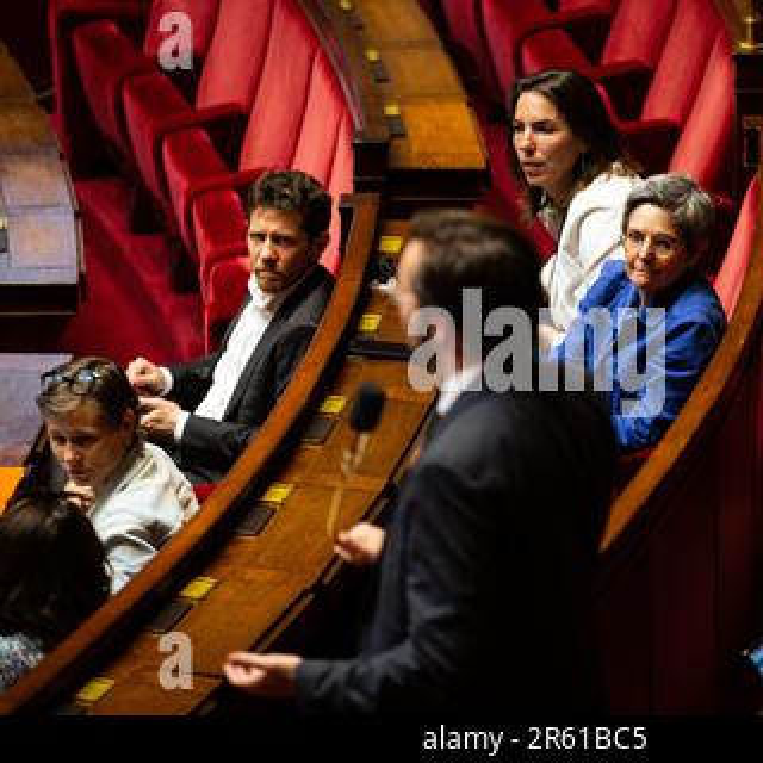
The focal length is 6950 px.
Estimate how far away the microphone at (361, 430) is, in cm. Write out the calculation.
Edge pixels: (377, 384), (327, 536)
Real size across the line of sight: about 26.0 cm
Size in pixels = sqrt((377 - 327)^2 + (536 - 384)^2) = 160 px
Distance from the camera = focal length * real size / size in pixels = 6950 * 26.0 / 160 = 1129.4 cm
